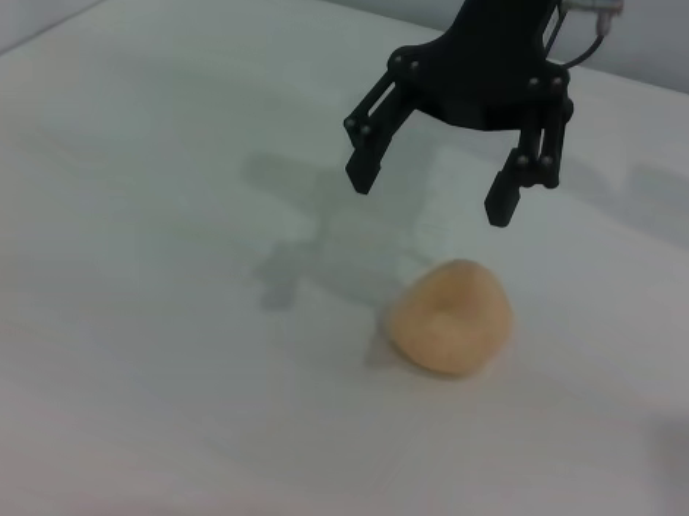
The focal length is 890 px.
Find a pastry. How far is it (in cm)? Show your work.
Position in the image: (451, 316)
Opposite edges: (407, 360), (499, 283)
Apparent span = √((499 − 407)² + (360 − 283)²) = 120 px
True span ≈ 6.5 cm
Distance from the camera = focal length × true span / apparent span = 890 × 6.5 / 120 = 48.2 cm
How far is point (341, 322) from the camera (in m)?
0.498
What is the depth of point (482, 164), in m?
0.688
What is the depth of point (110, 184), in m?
0.576
